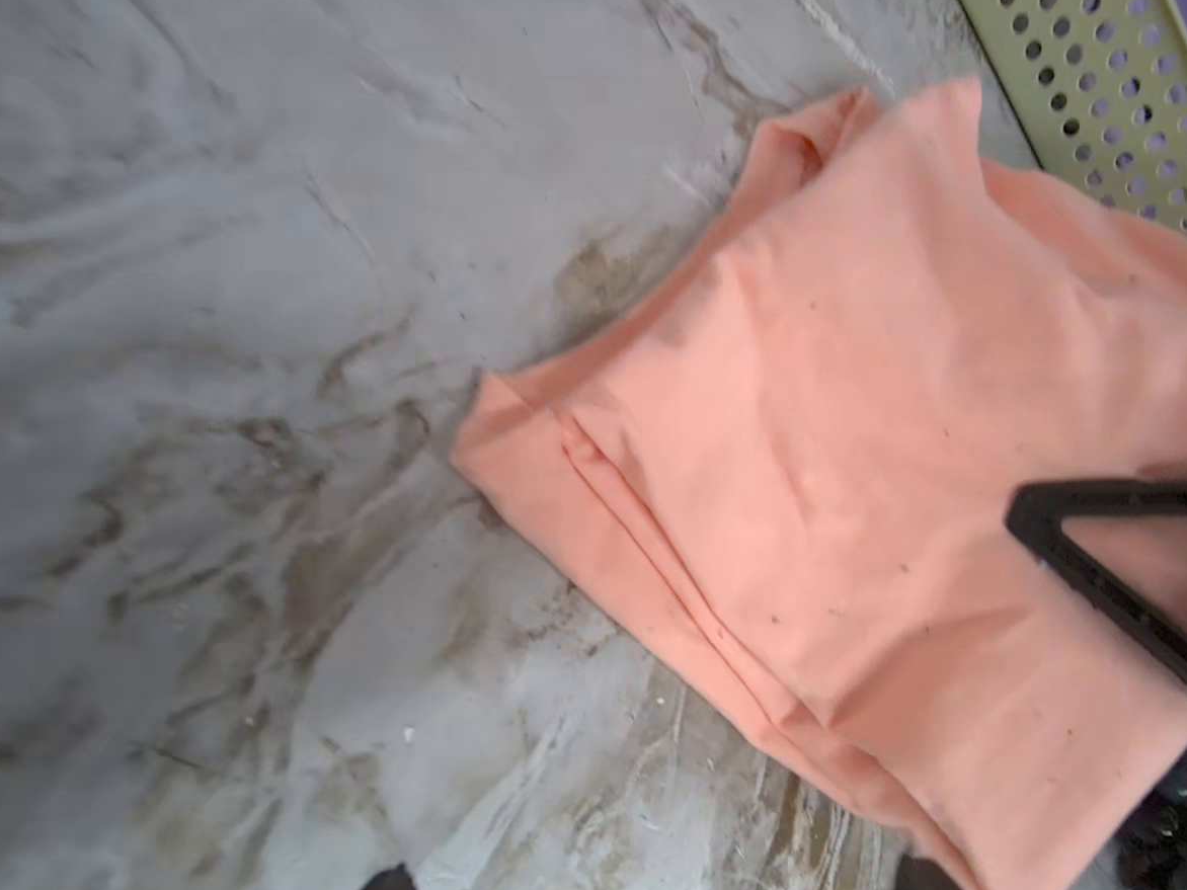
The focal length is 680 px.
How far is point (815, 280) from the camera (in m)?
0.23
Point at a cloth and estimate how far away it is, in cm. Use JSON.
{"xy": [921, 334], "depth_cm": 22.5}
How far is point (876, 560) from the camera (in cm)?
22.7
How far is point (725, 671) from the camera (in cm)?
22.2
